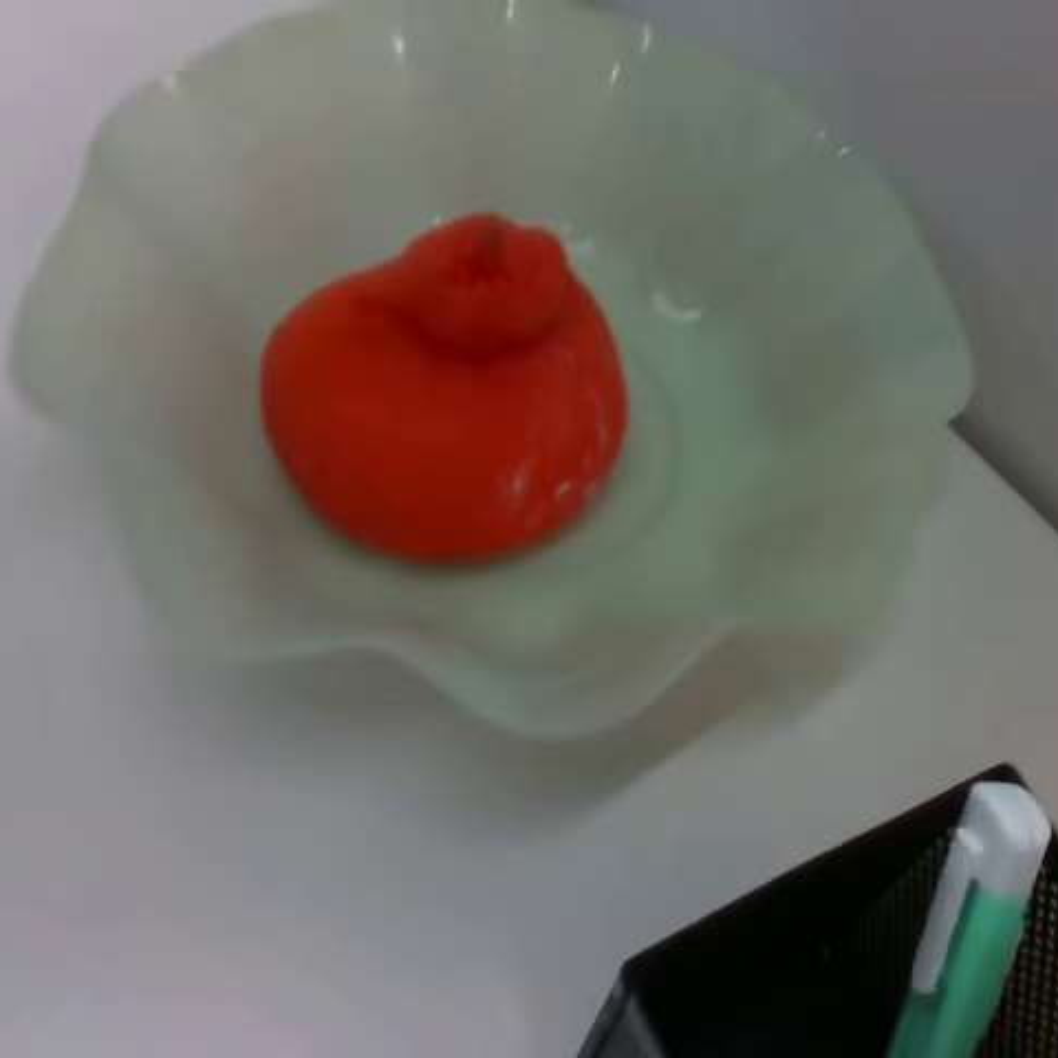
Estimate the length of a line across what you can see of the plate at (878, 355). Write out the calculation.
True span: about 20.8 cm
Edges: (55, 242), (937, 466)
Span in the image = sqrt((937 - 55)^2 + (466 - 242)^2) = 910 px
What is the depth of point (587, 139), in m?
0.39
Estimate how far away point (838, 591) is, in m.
0.31
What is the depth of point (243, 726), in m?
0.31
